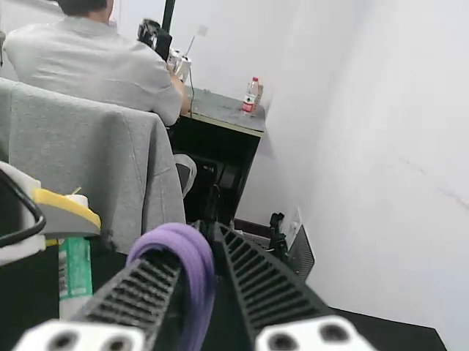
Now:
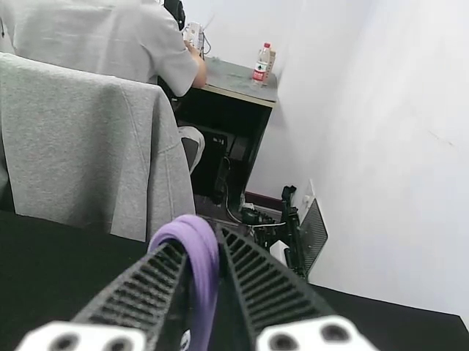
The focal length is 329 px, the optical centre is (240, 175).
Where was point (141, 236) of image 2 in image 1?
hidden
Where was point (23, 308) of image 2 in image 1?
[27, 315]
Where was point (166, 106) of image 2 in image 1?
[162, 132]
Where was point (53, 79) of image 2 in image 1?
[61, 106]
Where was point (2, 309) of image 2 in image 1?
[7, 316]
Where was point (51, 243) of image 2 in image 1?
[53, 257]
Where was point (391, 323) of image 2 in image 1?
[371, 333]
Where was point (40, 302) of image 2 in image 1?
[43, 310]
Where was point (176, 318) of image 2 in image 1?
on the gripper
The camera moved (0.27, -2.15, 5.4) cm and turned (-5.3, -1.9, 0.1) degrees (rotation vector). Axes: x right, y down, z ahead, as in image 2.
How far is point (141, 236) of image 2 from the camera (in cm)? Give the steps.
Same point in image 1: hidden, so can't triangulate
Depth by eye ≈ 71.2 cm
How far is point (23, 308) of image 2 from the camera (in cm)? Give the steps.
Same point in image 1: (27, 315)
Lens distortion: small
With the camera's turn undone = (27, 315) rotated by (5.3, 1.9, -0.1) degrees = (49, 278)
Parallax in y = 278 - 308 = -30 px
Pixels from centre = 278 - 175 = 103 px
Depth = (focal length × move down - pixels from centre × move ahead) / parallax = (329 × (-2.15) - 103 × 5.4) / (-30) = (-707.35 - 556.2) / (-30) = -1263.55 / (-30) = 42.1 cm
